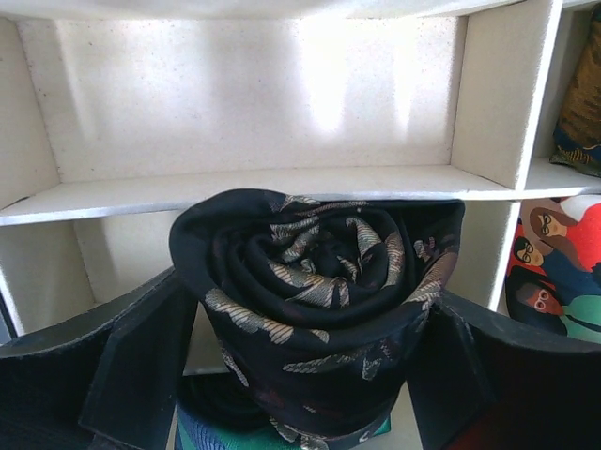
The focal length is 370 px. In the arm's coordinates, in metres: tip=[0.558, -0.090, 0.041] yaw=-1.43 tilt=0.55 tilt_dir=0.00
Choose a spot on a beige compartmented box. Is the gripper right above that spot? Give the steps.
Beige compartmented box: at (143, 108)
Spot straight below the gripper: (293, 272)
Offset right in the image: about -0.055 m
Offset up in the image: about 0.063 m
Image right, in the arm's axes = (cos(yaw), sin(yaw)) = (cos(-1.43), sin(-1.43)) = (0.140, -0.990)
Image up, in the arm's axes = (-sin(yaw), cos(yaw)) = (0.990, 0.140)
Move = offset right * image right + offset up * image up = -0.055 * (0.140, -0.990) + 0.063 * (0.990, 0.140) = (0.055, 0.063) m
Target = tip + move = (0.558, -0.090) + (0.055, 0.063) = (0.613, -0.027) m
Distance to move = sqrt(0.055^2 + 0.063^2) = 0.084 m
Lined up (within 0.02 m)? 0.084 >= 0.02, so no
